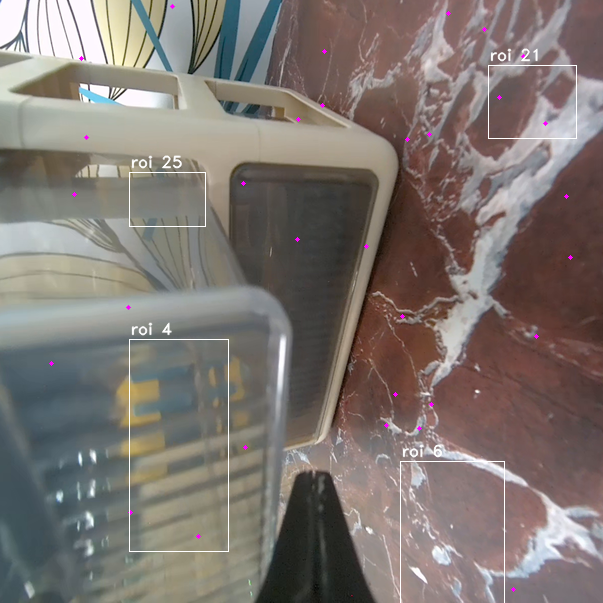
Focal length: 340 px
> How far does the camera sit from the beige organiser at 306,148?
0.139 meters or so.
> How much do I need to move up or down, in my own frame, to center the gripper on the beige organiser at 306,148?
0.075 meters up relative to the gripper axis.
